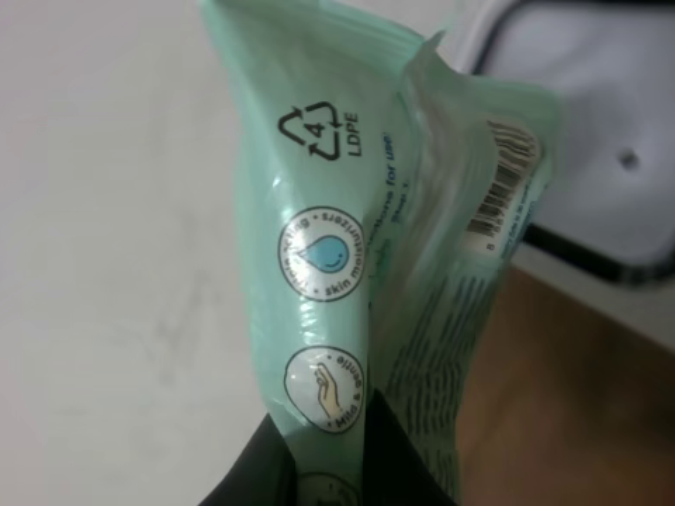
nearer item, the barcode near 508,177 vs the scanner near 656,155: the barcode
the pale green pouch near 359,241 depth from viewpoint: 6.9 cm
point 556,70 camera range: 14.2 cm
point 395,211 camera range: 7.8 cm
d(the scanner near 656,155, the pale green pouch near 359,241): 9.7 cm
the barcode near 508,177–point 37,56 distance: 17.8 cm
point 298,198 z-depth: 6.7 cm
point 315,228 or point 37,56 farther away: point 37,56
